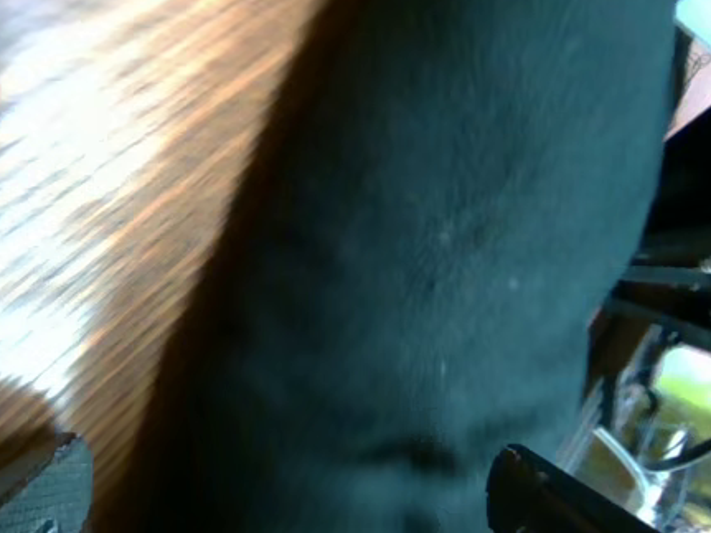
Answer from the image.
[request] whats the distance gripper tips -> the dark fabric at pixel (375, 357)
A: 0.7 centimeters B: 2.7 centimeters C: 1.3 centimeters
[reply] B
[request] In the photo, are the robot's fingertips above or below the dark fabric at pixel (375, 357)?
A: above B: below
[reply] B
